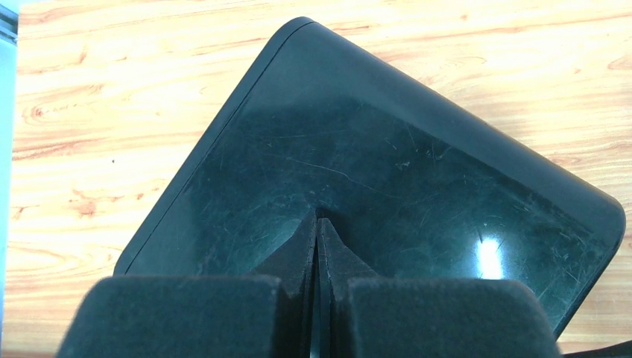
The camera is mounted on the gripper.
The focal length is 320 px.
point x=492, y=195 depth (from camera): 143 millimetres
the drawer box near x=388, y=171 depth value: 149 millimetres
point x=515, y=242 or point x=273, y=21 farther away: point x=273, y=21
depth to point x=604, y=344: 291 millimetres
distance camera to point x=114, y=122: 387 millimetres
point x=273, y=21–the drawer box near x=388, y=171 distance: 301 millimetres
point x=222, y=26 depth value: 381 millimetres
